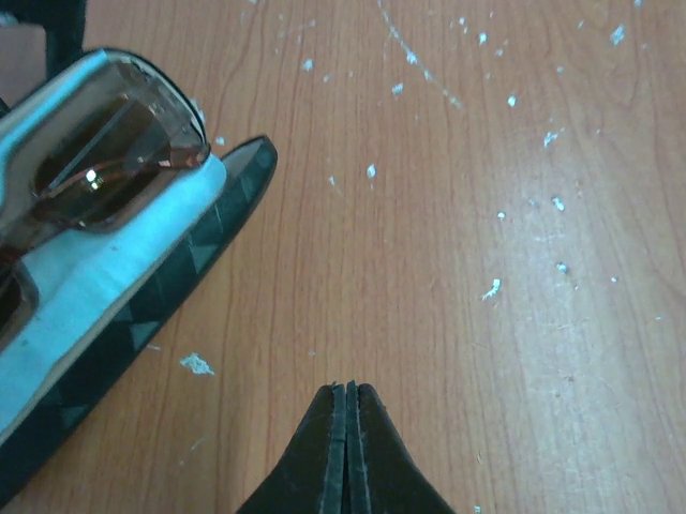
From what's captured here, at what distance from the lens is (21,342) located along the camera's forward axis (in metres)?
0.146

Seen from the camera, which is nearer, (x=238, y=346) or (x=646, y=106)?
(x=238, y=346)

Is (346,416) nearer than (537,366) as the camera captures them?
Yes

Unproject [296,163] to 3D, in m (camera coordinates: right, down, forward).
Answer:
(-0.019, -0.043, 0.190)

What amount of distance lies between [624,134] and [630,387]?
11.7 centimetres

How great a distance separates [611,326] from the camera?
0.166 meters

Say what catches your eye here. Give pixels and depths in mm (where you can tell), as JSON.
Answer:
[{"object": "orange-brown wooden table", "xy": [482, 214], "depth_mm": 182}, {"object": "patterned shell", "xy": [183, 269]}]

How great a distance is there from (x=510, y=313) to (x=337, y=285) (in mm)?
71

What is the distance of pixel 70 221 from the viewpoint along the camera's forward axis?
0.506 feet

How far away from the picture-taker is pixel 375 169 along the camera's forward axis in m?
0.189

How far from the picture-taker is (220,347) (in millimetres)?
162

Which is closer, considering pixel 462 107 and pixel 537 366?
pixel 537 366

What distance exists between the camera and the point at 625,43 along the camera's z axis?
216 millimetres

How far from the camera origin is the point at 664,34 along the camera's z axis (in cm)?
21.8

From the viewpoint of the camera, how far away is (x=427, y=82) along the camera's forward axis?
8.10 inches

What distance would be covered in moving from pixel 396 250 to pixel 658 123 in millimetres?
145

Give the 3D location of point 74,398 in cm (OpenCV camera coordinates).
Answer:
(-9.1, 4.8, 14.3)

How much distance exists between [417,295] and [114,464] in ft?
0.421
